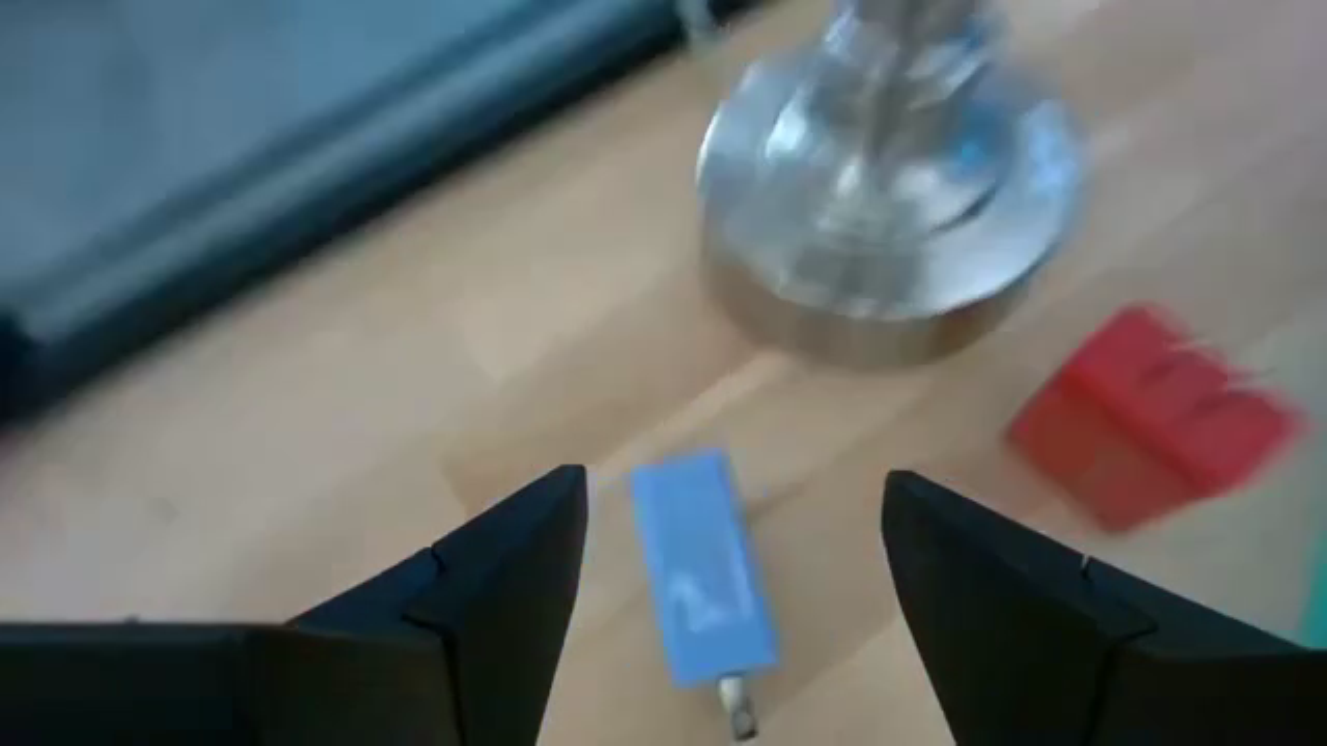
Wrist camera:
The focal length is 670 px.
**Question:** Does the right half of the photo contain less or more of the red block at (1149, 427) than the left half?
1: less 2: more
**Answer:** 2

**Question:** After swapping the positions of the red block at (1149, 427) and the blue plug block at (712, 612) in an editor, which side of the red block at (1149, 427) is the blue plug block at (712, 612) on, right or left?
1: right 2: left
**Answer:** 1

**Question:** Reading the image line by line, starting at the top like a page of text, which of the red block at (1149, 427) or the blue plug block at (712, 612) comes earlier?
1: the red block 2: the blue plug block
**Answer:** 1

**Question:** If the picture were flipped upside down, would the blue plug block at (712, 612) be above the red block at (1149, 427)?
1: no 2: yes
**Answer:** 2

